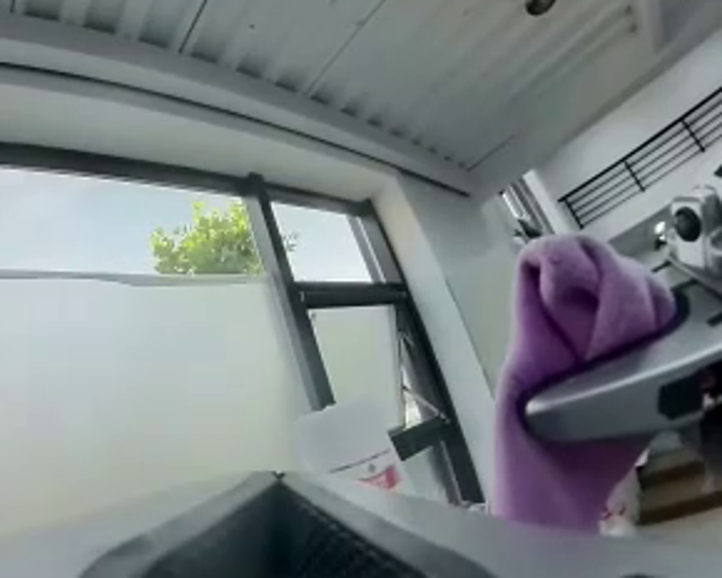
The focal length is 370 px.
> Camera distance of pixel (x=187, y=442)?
118.6 centimeters
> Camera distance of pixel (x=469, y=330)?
220.5 centimeters
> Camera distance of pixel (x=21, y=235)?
102.5 centimeters
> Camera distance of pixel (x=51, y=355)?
95.4 centimeters
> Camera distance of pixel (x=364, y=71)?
194.0 centimeters
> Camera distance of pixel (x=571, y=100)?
275.4 centimeters
